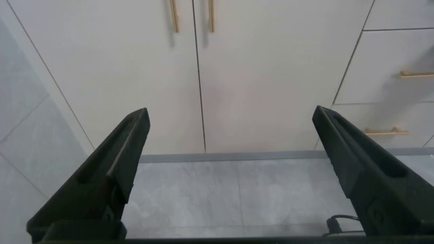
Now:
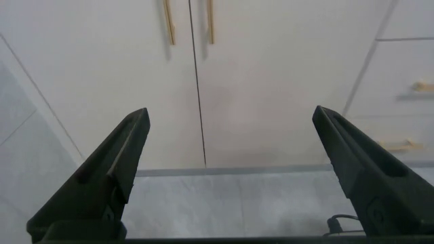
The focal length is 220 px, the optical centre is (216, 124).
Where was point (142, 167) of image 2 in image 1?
[146, 153]
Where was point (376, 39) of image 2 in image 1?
[362, 30]
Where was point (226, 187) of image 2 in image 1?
[225, 173]
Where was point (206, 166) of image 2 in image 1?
[206, 151]
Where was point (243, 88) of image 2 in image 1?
[240, 75]
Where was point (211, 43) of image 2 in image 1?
[212, 31]
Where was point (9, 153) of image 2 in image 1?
[26, 131]
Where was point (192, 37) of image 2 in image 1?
[194, 26]
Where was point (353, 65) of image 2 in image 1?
[341, 53]
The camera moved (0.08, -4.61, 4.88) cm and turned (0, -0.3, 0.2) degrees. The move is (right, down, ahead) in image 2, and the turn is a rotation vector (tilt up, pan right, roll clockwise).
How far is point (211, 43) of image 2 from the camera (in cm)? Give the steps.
Match in image 1: (212, 31)
Lens distortion: small
With the camera's turn undone = (212, 31) rotated by (0, 0.3, -0.2) degrees = (213, 31)
Parallax in y = 31 - 43 = -12 px
Pixels from centre = 31 - 124 = -93 px
Depth = (focal length * move down - pixels from centre * move ahead) / parallax = (220 * (-4.61) - (-93) * 4.88) / (-12) = (-1014.2 - (-453.84)) / (-12) = -560.36 / (-12) = 46.7 cm
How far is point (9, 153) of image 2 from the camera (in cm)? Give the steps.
Match in image 1: (26, 131)
Lens distortion: too large to triangulate
Depth ~ 49.2 cm
